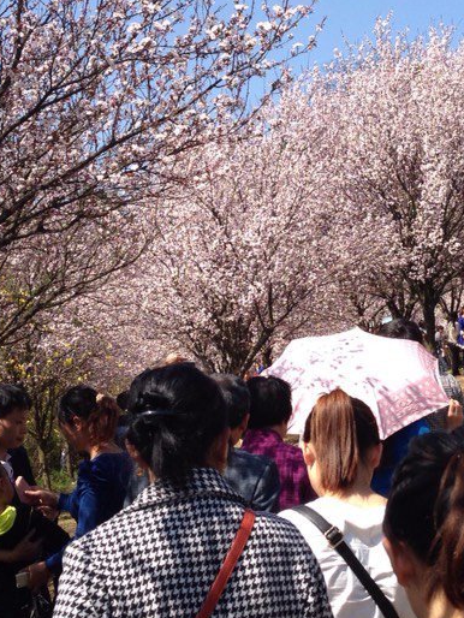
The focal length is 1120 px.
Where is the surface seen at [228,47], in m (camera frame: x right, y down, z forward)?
(-0.02, -1.71, 7.25)

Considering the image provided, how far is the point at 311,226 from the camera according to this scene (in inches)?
627

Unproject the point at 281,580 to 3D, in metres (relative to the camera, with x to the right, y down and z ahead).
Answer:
(0.10, 0.55, 2.31)

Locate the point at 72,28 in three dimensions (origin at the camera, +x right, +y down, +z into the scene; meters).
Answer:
(-0.93, -1.65, 6.55)

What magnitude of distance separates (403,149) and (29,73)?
45.9 ft

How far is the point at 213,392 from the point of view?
250 cm

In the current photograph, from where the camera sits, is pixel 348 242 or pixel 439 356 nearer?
pixel 348 242

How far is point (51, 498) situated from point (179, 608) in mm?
3189

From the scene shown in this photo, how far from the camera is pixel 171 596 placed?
86.9 inches

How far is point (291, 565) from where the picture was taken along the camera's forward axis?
92.0 inches

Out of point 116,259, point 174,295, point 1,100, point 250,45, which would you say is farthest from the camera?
point 174,295

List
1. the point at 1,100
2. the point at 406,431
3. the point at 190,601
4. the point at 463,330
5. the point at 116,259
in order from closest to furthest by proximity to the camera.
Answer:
the point at 190,601
the point at 406,431
the point at 1,100
the point at 116,259
the point at 463,330

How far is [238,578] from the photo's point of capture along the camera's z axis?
2.26m

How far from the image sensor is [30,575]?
504cm

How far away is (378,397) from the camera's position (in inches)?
188

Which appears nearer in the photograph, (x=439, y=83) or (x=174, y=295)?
(x=174, y=295)

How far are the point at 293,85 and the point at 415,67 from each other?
4.03 metres

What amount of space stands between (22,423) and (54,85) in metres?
1.91

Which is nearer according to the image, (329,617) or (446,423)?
(329,617)

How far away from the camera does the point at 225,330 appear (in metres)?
15.3

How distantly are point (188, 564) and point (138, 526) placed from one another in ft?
0.41

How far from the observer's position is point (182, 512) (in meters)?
2.30

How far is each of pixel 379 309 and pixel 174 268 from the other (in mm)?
7586
